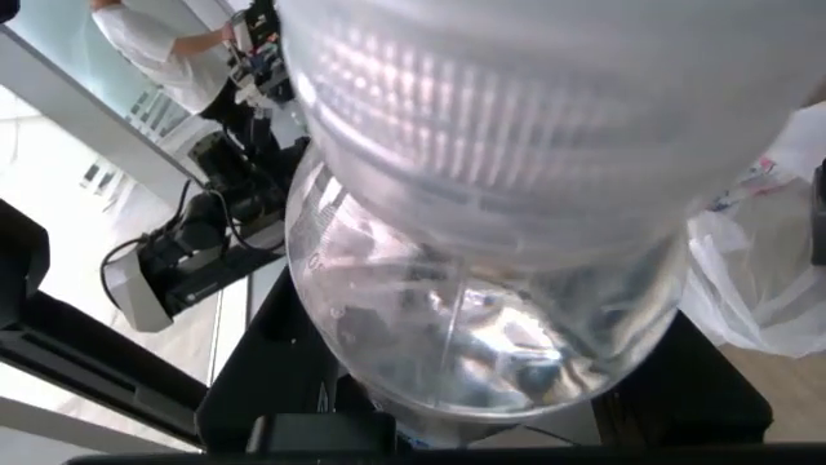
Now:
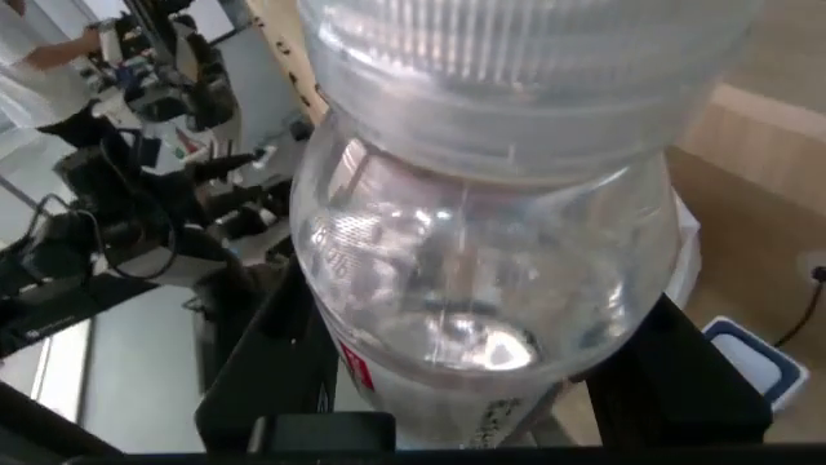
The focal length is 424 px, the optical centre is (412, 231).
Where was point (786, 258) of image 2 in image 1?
out of view
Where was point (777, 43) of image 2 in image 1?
out of view
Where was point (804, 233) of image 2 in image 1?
out of view
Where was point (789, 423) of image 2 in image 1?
out of view
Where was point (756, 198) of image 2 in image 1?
out of view
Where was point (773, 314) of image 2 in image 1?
out of view
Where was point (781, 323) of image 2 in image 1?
out of view
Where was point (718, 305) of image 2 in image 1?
out of view
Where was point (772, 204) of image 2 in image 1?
out of view
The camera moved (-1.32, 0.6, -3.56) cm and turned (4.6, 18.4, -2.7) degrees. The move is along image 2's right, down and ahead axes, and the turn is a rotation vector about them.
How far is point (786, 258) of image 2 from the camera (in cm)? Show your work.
Match in image 1: out of view, so can't triangulate
Depth by eye ≈ 57.6 cm
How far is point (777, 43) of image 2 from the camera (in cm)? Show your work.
Match in image 1: out of view, so can't triangulate
Depth by eye ≈ 48.6 cm
